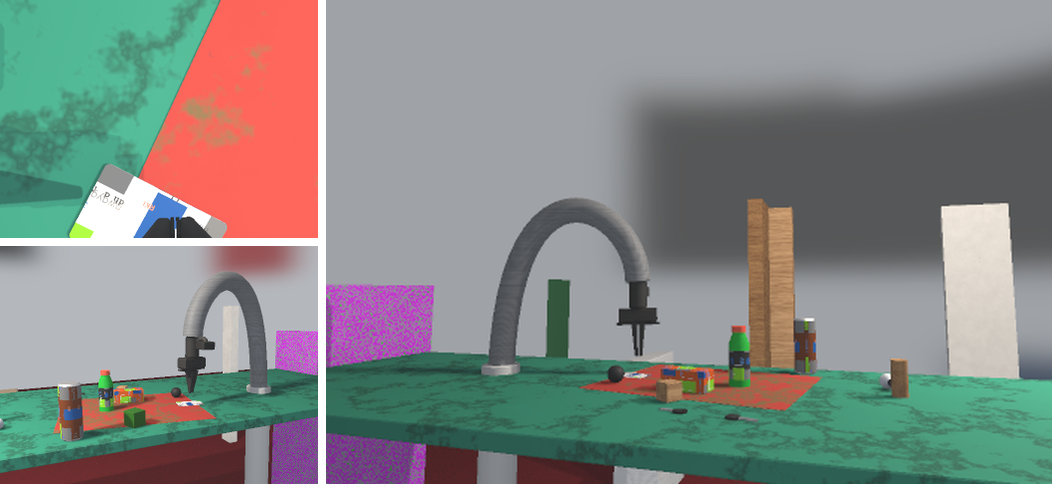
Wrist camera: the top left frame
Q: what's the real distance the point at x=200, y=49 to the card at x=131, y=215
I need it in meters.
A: approx. 0.110 meters
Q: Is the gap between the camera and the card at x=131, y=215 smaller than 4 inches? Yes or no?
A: no
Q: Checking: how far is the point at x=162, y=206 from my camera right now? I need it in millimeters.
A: approx. 186 millimeters
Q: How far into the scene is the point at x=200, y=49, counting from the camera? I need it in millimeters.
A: approx. 182 millimeters
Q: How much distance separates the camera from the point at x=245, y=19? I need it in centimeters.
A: approx. 18.1 centimeters
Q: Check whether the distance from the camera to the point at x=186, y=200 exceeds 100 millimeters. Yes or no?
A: yes
